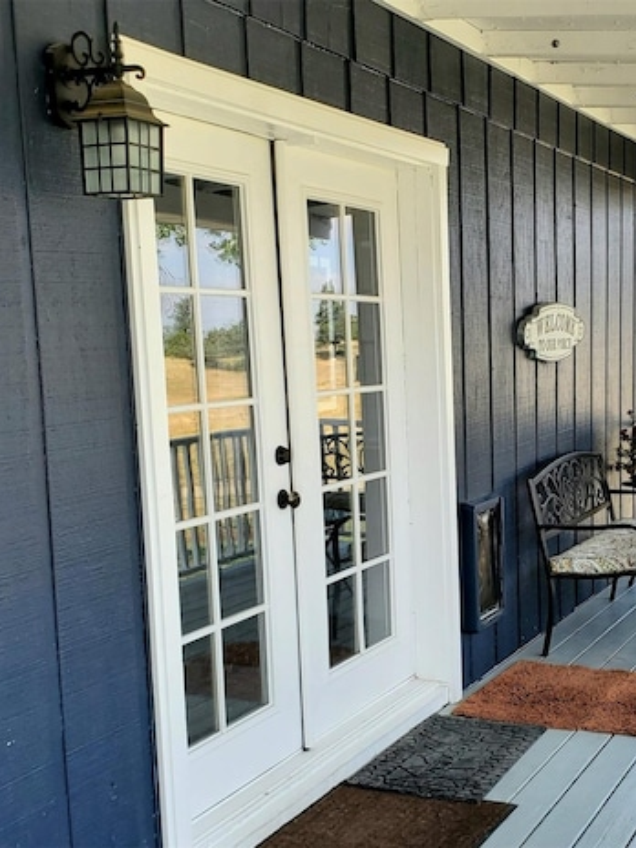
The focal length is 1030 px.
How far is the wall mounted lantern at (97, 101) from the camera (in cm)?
213.9
